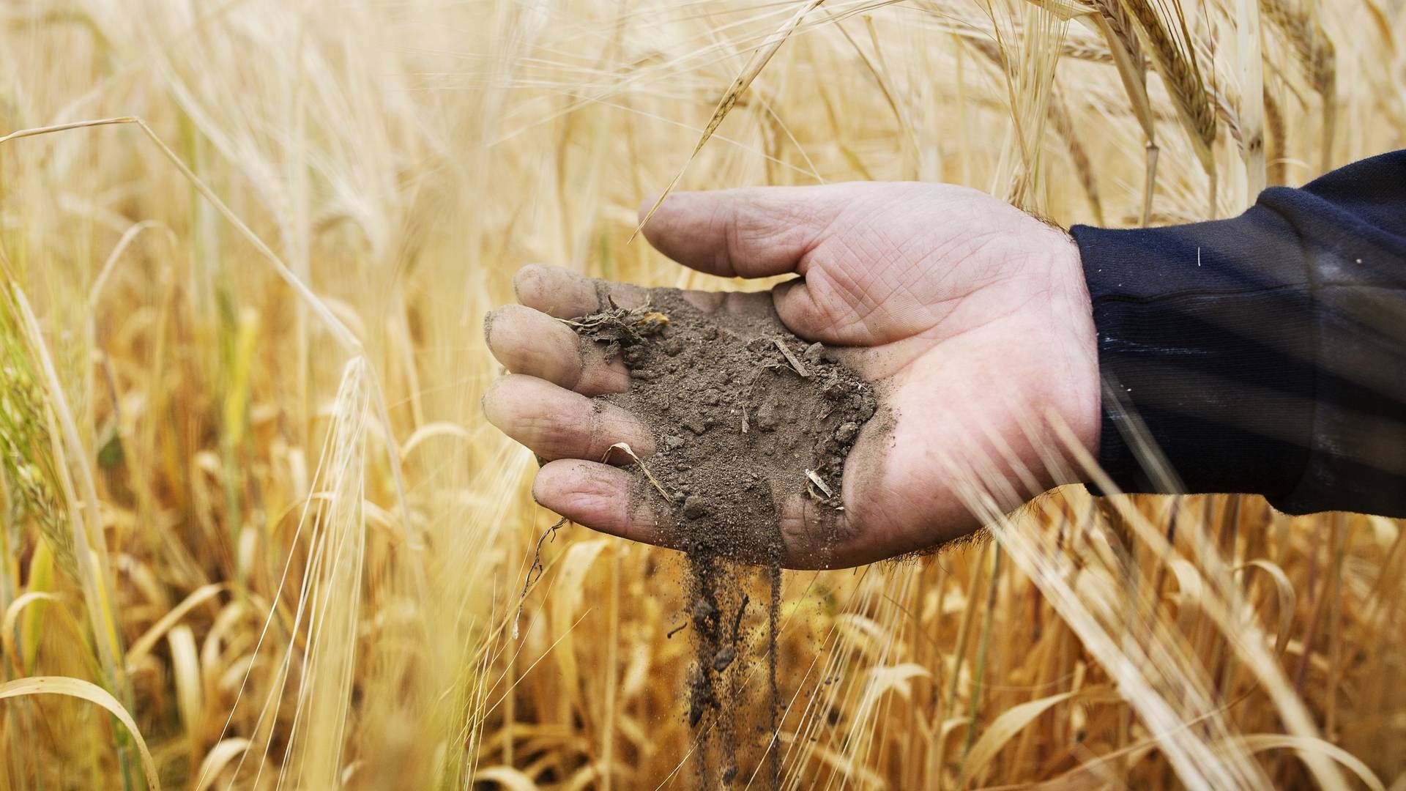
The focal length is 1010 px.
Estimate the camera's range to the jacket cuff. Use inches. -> 11.7 inches
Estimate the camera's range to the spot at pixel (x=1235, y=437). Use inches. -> 11.3 inches
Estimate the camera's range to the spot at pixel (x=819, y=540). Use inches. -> 12.0 inches
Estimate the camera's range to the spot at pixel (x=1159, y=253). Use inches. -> 12.1 inches
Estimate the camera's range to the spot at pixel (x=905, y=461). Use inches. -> 12.1 inches
